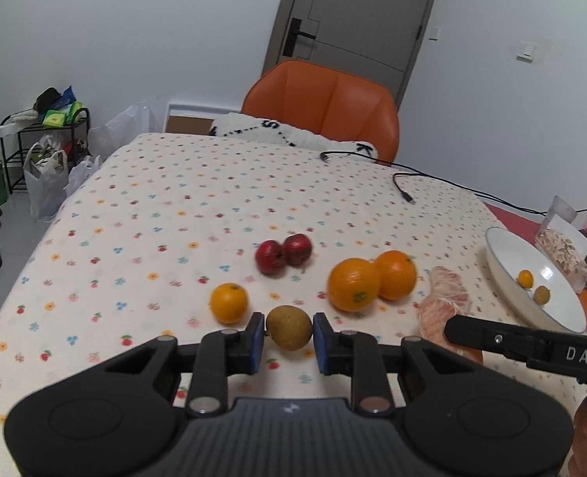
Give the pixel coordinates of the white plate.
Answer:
[505, 258]

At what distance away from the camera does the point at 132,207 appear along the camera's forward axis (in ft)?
0.814

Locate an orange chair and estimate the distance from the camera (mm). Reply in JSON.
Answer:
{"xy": [321, 103], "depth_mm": 839}

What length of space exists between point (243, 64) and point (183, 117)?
0.436m

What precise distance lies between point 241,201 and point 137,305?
16.6cm

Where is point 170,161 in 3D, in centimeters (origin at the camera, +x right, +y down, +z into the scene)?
(-15.8, -10.2, 34.5)

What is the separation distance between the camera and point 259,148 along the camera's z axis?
0.449m

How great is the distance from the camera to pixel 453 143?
1.222 meters

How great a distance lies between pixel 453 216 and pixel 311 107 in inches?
23.13

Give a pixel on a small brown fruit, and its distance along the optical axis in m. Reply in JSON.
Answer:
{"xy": [289, 327], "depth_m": 0.147}

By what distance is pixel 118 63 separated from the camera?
46.78 inches

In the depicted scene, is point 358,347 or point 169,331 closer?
point 358,347

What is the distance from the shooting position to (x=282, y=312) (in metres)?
0.154

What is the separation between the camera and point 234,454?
4.2cm

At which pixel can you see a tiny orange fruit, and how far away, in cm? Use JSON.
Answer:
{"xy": [525, 278], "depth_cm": 29.7}

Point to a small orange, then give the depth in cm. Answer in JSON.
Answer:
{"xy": [228, 303], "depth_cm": 16.8}

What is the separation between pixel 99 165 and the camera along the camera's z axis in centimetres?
107.0

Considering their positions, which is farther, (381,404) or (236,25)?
(236,25)

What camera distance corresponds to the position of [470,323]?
5.62 inches

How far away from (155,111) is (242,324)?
5.320ft

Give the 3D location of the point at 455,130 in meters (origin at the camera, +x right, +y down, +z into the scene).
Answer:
(0.794, -0.540, 1.204)

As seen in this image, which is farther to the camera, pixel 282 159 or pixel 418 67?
pixel 418 67
